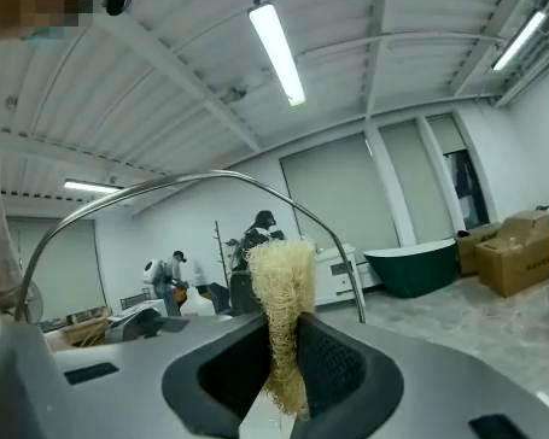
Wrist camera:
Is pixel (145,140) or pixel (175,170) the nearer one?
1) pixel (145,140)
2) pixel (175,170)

1

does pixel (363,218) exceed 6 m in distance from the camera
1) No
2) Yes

1

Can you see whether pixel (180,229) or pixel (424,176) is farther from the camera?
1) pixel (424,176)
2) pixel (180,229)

2

